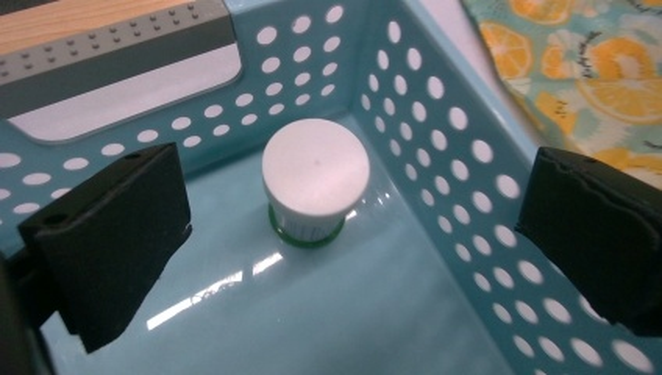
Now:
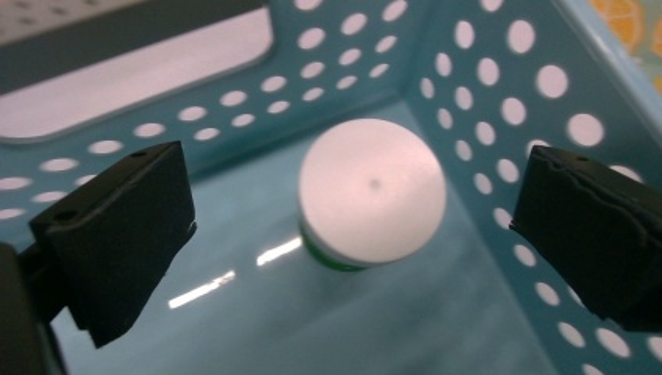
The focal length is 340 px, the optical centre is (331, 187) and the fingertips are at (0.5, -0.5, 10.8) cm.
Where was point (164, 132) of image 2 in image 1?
[159, 138]
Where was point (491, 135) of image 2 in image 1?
[409, 132]
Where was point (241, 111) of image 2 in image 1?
[219, 122]
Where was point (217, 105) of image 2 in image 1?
[200, 117]
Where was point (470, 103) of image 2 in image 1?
[394, 110]
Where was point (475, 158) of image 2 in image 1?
[403, 152]
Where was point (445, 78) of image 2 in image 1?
[376, 93]
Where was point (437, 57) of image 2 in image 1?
[369, 77]
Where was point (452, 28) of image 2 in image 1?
[375, 56]
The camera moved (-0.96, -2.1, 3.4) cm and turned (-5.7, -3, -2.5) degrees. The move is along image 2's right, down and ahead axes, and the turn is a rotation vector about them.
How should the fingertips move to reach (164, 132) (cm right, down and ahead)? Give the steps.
Match in image 1: (159, 138)
Lens distortion: small
Corrected for the turn = (159, 138) rotated by (5.7, 3, 2.5) degrees = (181, 97)
Disparity in y = 97 - 132 = -35 px
Pixels from centre = 97 - 187 = -90 px
Depth = (focal length * move down - pixels from centre * move ahead) / disparity = (340 * (-2.1) - (-90) * 3.4) / (-35) = (-714 - (-306)) / (-35) = -408 / (-35) = 11.7 cm
Right of the camera = (x - centre x) * depth / focal length = (164 - 331) * 11.7 / 340 = -5.7 cm
Down from the camera = (y - centre y) * depth / focal length = (132 - 187) * 11.7 / 340 = -1.9 cm
From the fingertips = (right, down, depth) - fingertips = (-5.7, -1.9, 11.7) - (0.5, -0.5, 10.8) = (-6.2, -1.4, 0.9) cm
Between the fingers? no
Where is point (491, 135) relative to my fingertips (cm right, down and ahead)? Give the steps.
Match in image 1: (409, 132)
Lens distortion: small
Corrected for the turn = (409, 132) rotated by (5.7, 3, 2.5) degrees = (433, 100)
Disparity in x = 433 - 491 = -58 px
Pixels from centre = 433 - 331 = 102 px
Depth = (focal length * move right - pixels from centre * move ahead) / disparity = (340 * (-0.96) - 102 * 3.4) / (-58) = (-326.4 - 346.8) / (-58) = -673.2 / (-58) = 11.6 cm
Right of the camera = (x - centre x) * depth / focal length = (491 - 331) * 11.6 / 340 = 5.5 cm
Down from the camera = (y - centre y) * depth / focal length = (135 - 187) * 11.6 / 340 = -1.8 cm
From the fingertips = (right, down, depth) - fingertips = (5.5, -1.8, 11.6) - (0.5, -0.5, 10.8) = (5.0, -1.3, 0.8) cm
Between the fingers? no
